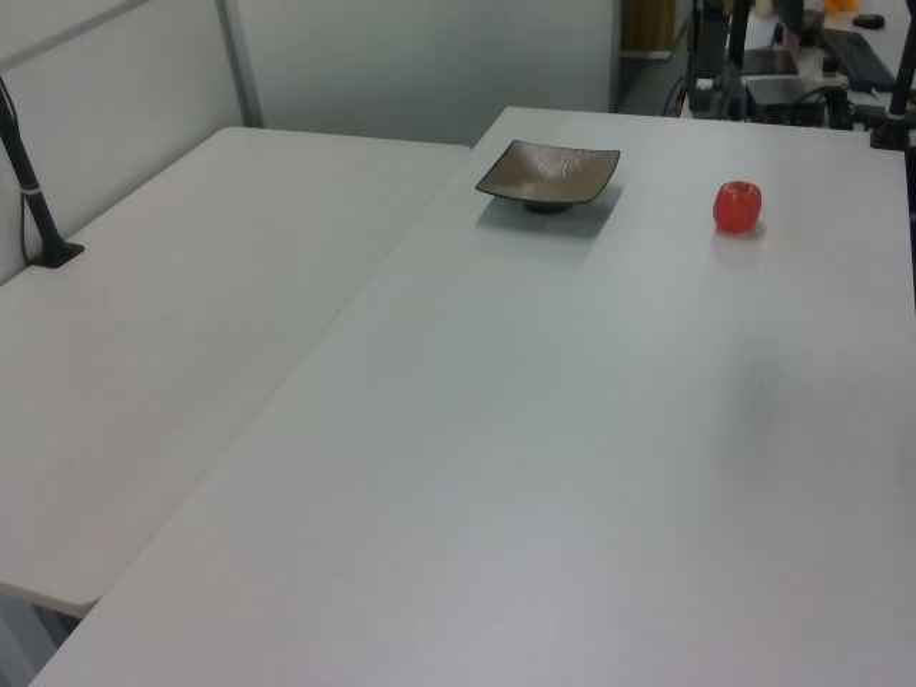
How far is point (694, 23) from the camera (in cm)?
94.8
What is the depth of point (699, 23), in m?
0.950
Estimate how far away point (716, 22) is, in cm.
90.1
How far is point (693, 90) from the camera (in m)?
0.959
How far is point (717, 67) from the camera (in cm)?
91.9
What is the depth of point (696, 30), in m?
0.946
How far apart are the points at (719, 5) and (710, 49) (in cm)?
5.1
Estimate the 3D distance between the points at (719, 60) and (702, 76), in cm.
2.5
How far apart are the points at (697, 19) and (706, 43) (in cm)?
5.4
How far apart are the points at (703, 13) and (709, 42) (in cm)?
4.1
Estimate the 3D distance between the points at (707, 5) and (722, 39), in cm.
4.6
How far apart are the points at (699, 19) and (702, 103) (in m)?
0.090
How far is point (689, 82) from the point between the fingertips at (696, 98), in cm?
4.5
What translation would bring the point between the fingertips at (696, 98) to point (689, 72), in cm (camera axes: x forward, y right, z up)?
2.8, -0.1, 3.9
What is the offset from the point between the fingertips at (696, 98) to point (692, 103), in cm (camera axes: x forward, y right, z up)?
-4.4, -1.7, -1.9
